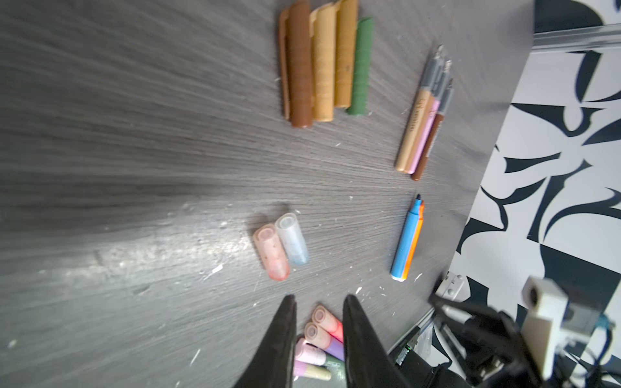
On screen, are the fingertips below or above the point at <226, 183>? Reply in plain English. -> In the shot, the fingertips are below the point at <226, 183>.
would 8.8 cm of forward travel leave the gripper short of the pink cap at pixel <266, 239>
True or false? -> false
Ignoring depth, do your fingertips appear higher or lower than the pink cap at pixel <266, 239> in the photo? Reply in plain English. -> The fingertips are lower in the photo.
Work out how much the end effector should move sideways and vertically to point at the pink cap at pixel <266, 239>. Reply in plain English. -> I'd say 3.1 cm left and 0.0 cm up.
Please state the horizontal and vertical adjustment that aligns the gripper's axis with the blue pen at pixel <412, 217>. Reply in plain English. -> It's 13.2 cm right and 8.2 cm down.
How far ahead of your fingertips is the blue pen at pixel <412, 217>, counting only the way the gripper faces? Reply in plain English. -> Still 18.4 cm.
